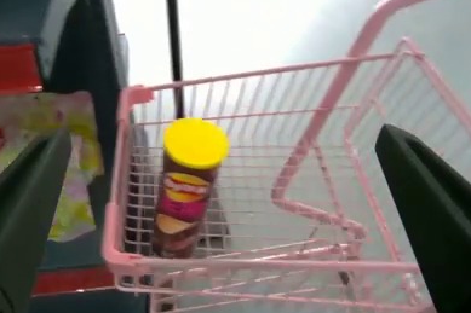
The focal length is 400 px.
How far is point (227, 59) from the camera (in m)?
2.037
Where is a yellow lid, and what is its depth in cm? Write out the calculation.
Position in the image: (196, 146)
Opposite edges: (164, 143), (228, 143)
Apparent span = 228 - 164 = 64 px
True span ~ 6.6 cm
Depth = focal length * true span / apparent span = 400 * 6.6 / 64 = 41.2 cm
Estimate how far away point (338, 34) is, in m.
2.162
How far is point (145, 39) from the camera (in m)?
1.978
